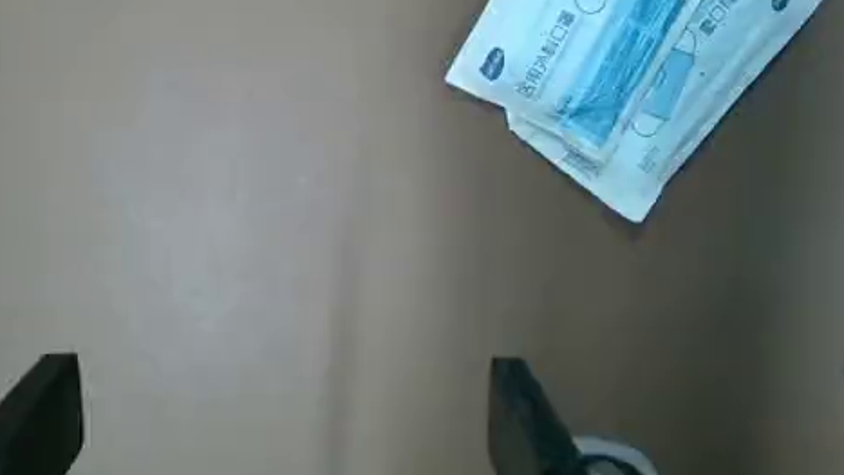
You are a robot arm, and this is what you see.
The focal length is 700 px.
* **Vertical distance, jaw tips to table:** 17 inches
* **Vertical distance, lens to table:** 23 inches
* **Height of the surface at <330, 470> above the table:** 0 inches
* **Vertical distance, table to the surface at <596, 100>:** 1 inch
